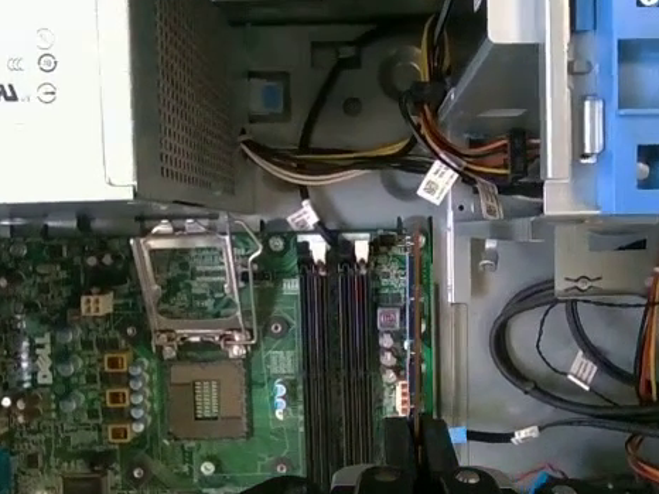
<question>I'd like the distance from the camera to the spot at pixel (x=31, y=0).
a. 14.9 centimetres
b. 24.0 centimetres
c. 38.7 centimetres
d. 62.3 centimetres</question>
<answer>a.</answer>
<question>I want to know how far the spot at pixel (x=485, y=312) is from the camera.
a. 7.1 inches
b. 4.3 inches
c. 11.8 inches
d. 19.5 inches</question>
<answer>c.</answer>
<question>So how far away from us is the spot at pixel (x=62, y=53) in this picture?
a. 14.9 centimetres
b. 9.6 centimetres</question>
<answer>a.</answer>
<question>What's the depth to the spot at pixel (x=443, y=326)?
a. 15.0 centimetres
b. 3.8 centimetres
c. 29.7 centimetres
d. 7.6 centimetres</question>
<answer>c.</answer>
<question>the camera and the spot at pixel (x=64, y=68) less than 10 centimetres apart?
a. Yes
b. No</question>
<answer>b.</answer>
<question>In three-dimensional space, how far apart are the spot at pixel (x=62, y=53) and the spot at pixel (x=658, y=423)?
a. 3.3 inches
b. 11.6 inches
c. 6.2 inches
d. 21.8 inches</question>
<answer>b.</answer>
